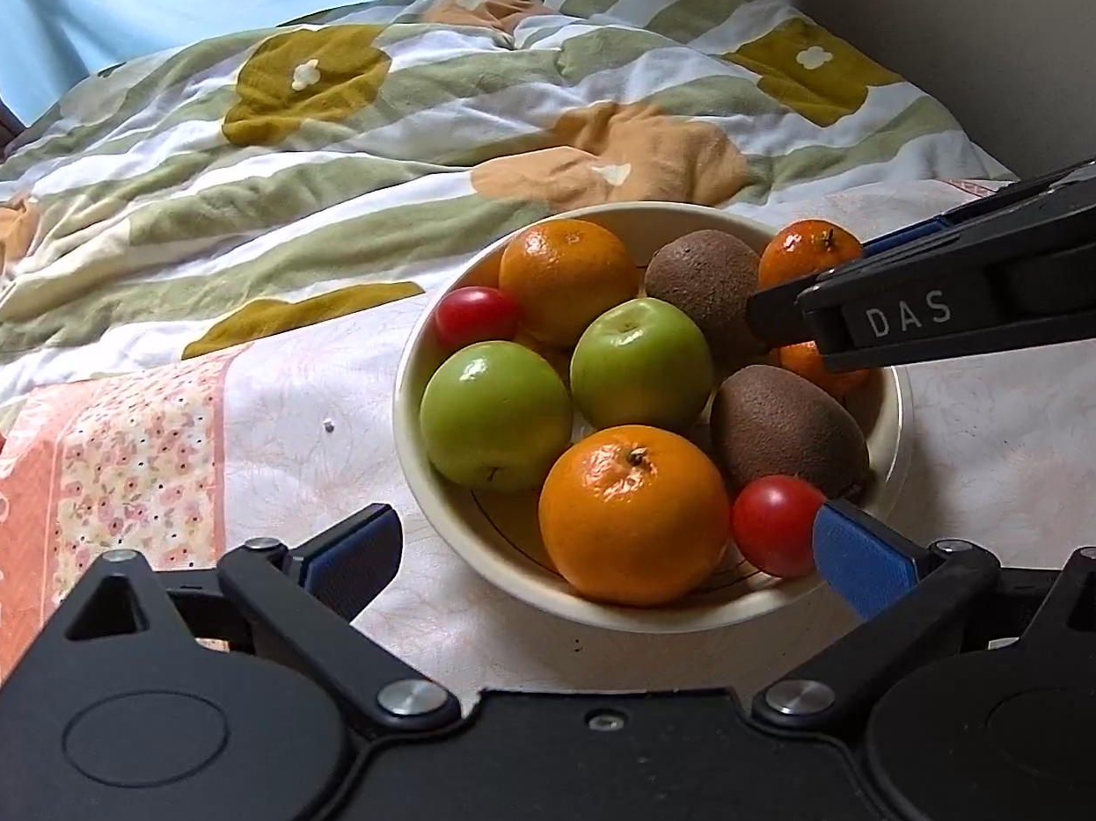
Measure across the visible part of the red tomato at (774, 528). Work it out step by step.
Real size ≈ 3.2 cm
Edge pixels: (766, 573), (784, 474)
Size in the image = √((784 − 766)² + (573 − 474)²) = 101 px
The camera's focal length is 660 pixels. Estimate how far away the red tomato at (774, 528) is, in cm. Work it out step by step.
Distance = focal length × real size ÷ size in the image = 660 × 3.2 ÷ 101 = 20.9 cm
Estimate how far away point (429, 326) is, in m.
0.27
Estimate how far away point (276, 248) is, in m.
0.62
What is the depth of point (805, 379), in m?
0.24
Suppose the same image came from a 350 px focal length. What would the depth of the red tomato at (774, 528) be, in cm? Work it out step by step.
Distance = focal length × real size ÷ size in the image = 350 × 3.2 ÷ 101 = 11.1 cm
